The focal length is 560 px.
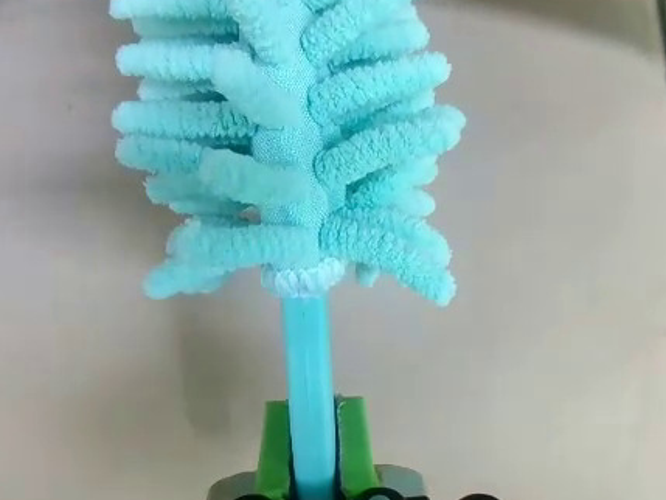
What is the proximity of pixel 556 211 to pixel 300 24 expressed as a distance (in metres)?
0.220

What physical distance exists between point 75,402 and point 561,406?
25.0cm

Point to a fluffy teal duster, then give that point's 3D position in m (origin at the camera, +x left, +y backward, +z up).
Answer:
[286, 103], at (0.008, -0.096, 0.026)

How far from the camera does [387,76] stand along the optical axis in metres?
0.100

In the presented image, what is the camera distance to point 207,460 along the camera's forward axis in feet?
0.701

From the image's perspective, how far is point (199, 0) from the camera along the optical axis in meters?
0.096

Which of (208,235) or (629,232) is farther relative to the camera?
(629,232)

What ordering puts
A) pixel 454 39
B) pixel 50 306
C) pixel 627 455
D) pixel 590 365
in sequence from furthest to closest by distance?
pixel 627 455, pixel 590 365, pixel 454 39, pixel 50 306

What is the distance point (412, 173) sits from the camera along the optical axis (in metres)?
0.108

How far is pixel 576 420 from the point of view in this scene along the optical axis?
0.982 ft

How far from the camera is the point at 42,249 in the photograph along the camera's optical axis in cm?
18.4

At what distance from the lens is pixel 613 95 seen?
0.293 metres

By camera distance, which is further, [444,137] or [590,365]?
[590,365]

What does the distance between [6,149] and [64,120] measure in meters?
0.024

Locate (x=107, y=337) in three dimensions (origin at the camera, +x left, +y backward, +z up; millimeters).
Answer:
(83, -195, -32)

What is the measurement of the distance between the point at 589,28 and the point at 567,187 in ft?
0.314

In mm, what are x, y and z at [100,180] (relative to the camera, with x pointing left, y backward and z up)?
(83, -190, 26)

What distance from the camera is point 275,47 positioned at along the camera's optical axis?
0.093 m
